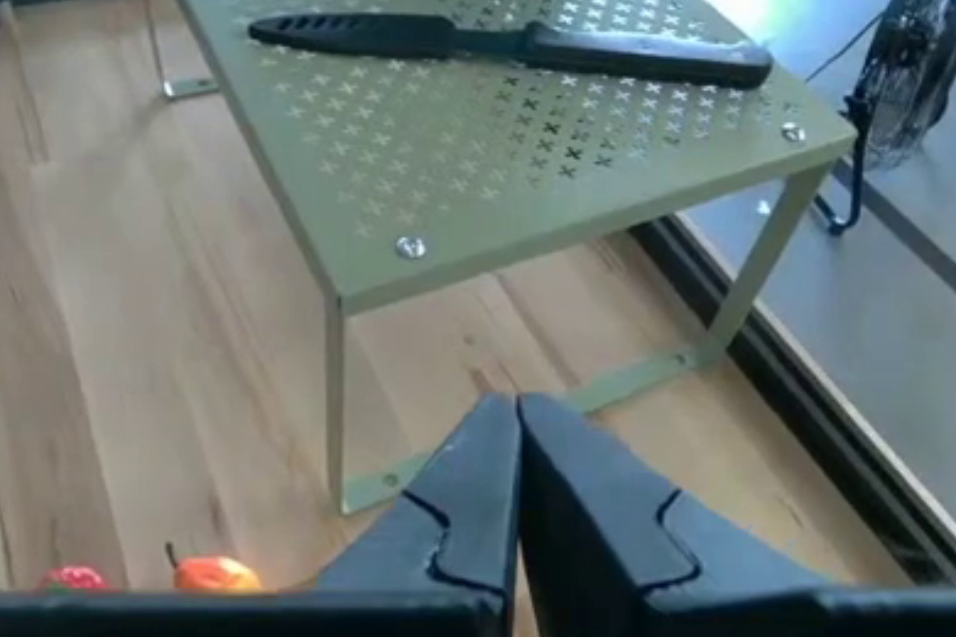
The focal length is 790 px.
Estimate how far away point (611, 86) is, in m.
0.328
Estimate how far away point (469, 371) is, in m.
0.410
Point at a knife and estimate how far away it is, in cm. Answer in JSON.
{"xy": [643, 55], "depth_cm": 33.0}
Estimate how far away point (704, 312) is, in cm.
44.8
